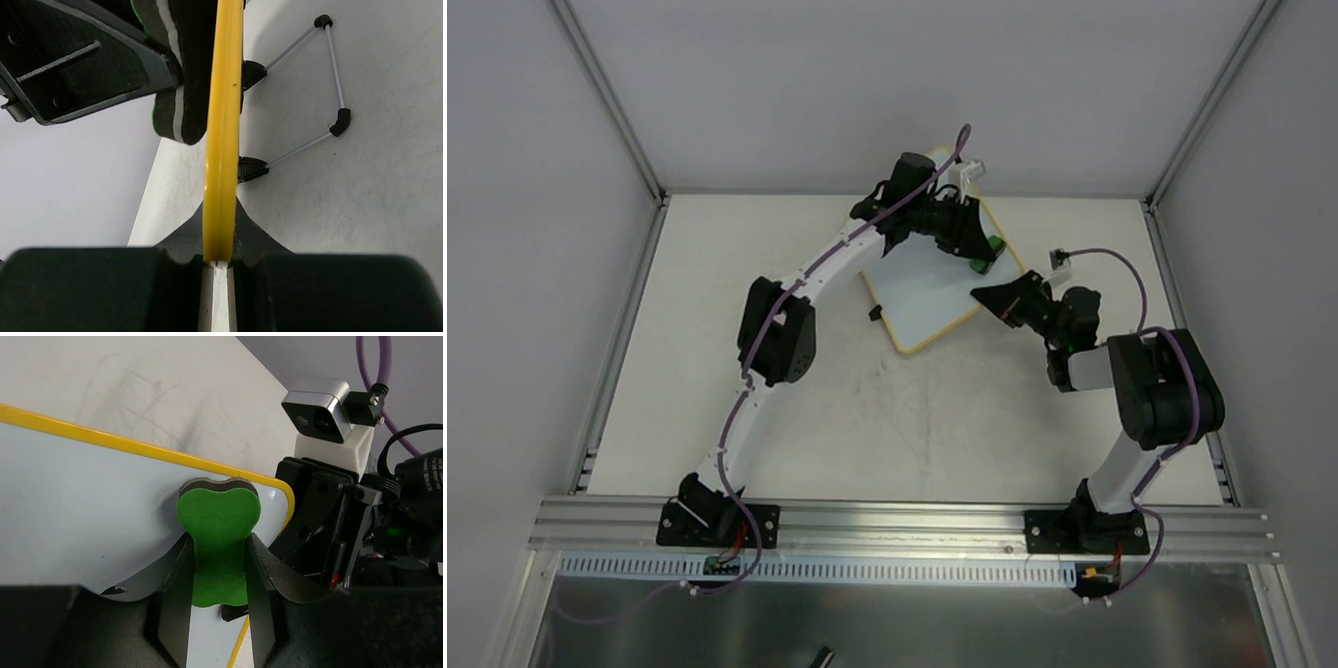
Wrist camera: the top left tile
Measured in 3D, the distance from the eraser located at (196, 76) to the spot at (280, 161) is 20.2 cm.
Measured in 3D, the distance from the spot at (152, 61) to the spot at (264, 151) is 23.9 cm.
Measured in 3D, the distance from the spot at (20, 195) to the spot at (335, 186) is 78.9 cm.
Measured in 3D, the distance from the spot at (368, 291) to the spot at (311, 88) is 28.9 cm.
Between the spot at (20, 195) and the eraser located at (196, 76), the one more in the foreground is the eraser located at (196, 76).
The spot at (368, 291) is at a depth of 3.0 cm.
